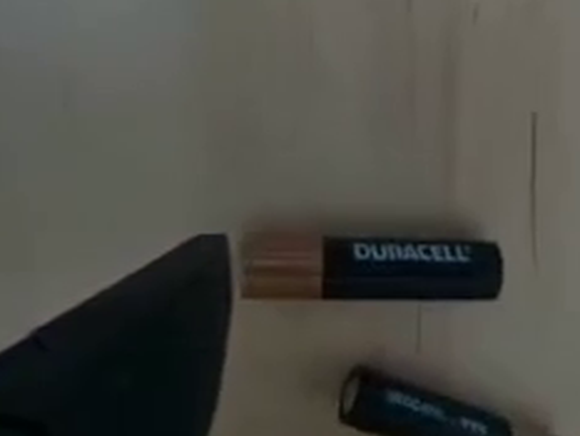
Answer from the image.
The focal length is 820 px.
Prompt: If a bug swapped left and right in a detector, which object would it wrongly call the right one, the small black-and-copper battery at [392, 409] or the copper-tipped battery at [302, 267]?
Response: the copper-tipped battery

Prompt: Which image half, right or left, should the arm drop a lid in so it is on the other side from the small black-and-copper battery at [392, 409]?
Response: left

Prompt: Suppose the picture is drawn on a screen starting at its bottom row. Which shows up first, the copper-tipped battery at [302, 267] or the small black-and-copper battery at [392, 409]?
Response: the small black-and-copper battery

